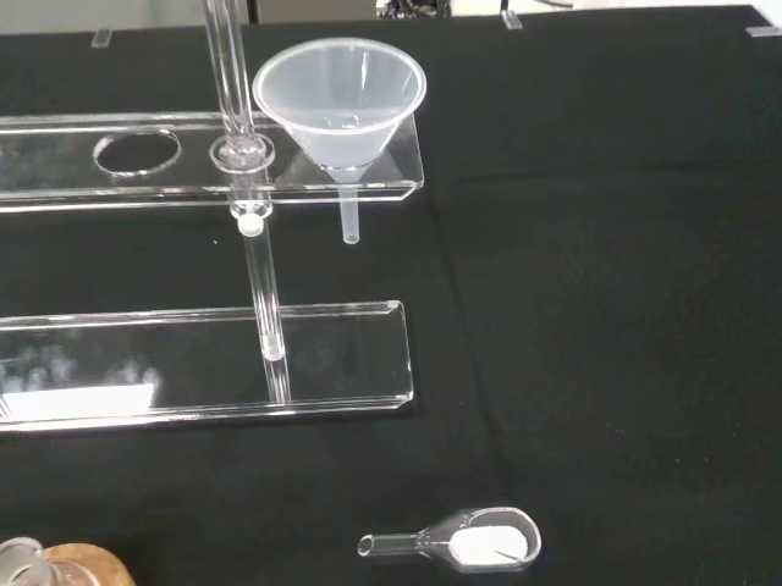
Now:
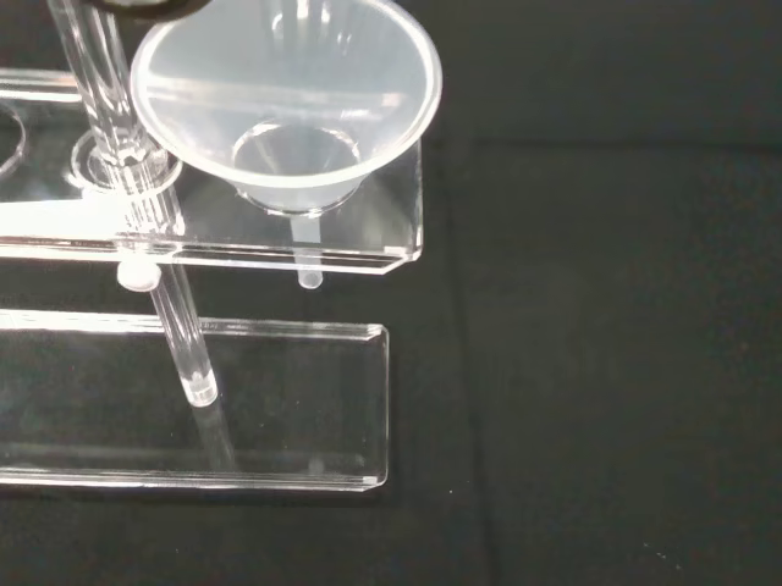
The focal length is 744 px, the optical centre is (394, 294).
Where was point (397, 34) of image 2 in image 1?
[396, 65]
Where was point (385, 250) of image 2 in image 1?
[401, 183]
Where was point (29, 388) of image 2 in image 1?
[148, 360]
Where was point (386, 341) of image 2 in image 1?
[403, 310]
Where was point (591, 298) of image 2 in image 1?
[552, 274]
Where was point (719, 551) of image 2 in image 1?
[660, 426]
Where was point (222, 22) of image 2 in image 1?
[295, 66]
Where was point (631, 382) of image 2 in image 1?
[586, 326]
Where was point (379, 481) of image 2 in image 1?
[408, 397]
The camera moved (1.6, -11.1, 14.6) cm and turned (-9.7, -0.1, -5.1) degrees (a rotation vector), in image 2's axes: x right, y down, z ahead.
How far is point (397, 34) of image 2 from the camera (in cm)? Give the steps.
Same point in image 1: (396, 65)
Lens distortion: small
With the camera's turn undone = (396, 65) rotated by (9.7, 0.1, 5.1) degrees = (425, -81)
Shift in y = -81 - 34 = -115 px
Pixels from centre = -81 - 294 = -375 px
Depth = (focal length × move down - pixels from centre × move ahead) / shift = (744 × (-11.1) - (-375) × 14.6) / (-115) = (-8258.4 - (-5475)) / (-115) = -2783.4 / (-115) = 24.2 cm
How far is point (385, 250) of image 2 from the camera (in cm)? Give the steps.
Same point in image 1: (401, 183)
Lens distortion: small
With the camera's turn undone = (401, 183) rotated by (9.7, 0.1, 5.1) degrees = (419, 51)
Shift in y = 51 - 250 = -199 px
Pixels from centre = 51 - 294 = -243 px
Depth = (focal length × move down - pixels from centre × move ahead) / shift = (744 × (-11.1) - (-243) × 14.6) / (-199) = (-8258.4 - (-3547.8)) / (-199) = -4710.6 / (-199) = 23.7 cm
